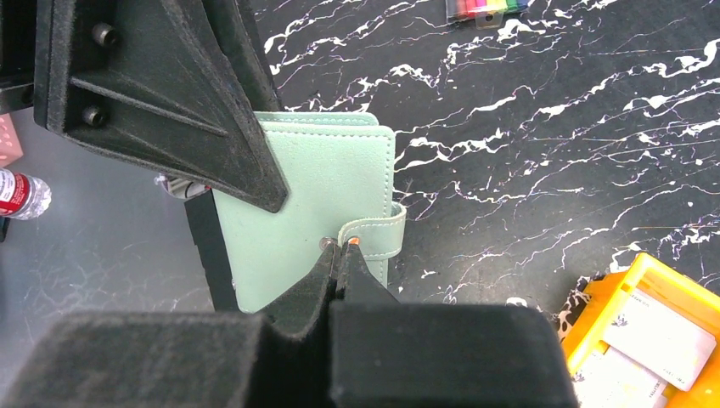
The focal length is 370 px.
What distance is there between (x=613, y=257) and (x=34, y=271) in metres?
0.744

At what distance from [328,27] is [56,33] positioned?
1.544ft

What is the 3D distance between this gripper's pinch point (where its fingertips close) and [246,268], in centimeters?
5.4

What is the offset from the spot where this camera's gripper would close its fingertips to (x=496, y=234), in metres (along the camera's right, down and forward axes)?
(0.159, 0.012, 0.260)

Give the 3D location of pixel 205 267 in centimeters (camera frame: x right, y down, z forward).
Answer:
(-19.8, 7.6, 46.6)

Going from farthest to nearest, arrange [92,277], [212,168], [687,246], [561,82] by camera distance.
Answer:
[92,277] > [561,82] > [687,246] > [212,168]

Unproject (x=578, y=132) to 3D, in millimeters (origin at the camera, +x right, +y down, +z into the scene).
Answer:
(252, -87, 421)

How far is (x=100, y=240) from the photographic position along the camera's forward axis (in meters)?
0.511

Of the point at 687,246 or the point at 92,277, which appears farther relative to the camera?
the point at 92,277

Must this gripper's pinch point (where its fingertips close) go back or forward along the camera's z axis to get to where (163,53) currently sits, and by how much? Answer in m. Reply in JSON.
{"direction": "back", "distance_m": 0.028}

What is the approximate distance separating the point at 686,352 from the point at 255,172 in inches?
16.07

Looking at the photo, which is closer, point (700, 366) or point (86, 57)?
point (86, 57)

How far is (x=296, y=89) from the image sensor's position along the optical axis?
0.509m

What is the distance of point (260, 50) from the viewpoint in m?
0.149

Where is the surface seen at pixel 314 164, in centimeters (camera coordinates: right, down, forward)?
(-1.8, -1.7, 14.3)

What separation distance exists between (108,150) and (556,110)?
45.2 cm

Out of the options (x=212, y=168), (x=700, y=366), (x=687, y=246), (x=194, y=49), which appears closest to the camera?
(x=194, y=49)

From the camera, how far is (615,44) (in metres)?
0.440

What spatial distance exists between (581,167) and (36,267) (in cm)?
73.1

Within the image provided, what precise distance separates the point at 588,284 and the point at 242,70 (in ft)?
1.250

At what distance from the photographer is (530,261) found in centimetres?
39.6

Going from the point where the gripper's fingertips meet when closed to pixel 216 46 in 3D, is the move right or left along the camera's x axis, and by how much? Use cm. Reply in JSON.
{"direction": "left", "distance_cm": 4.0}

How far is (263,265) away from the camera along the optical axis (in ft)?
0.562

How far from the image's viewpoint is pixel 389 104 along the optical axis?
476 mm

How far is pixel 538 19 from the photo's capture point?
1.533ft

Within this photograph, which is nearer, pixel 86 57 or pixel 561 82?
pixel 86 57

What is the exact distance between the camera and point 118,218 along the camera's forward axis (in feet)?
1.685
